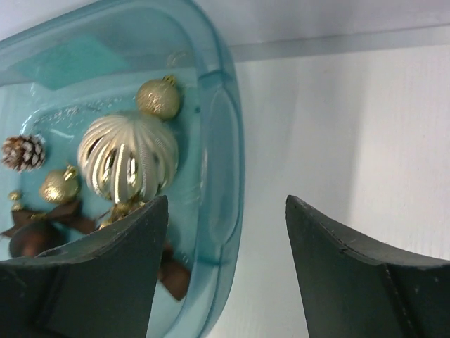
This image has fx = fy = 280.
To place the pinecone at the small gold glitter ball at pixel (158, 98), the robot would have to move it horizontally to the right in the image.
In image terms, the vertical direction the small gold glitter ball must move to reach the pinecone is down.
